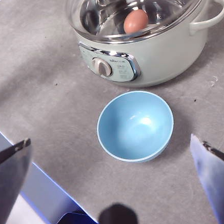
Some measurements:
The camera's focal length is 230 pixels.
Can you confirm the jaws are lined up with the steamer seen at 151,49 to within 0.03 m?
no

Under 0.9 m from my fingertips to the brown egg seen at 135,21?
yes

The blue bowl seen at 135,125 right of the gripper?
yes

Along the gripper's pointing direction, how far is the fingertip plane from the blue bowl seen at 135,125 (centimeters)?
24.5

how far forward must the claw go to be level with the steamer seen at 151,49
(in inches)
9.5

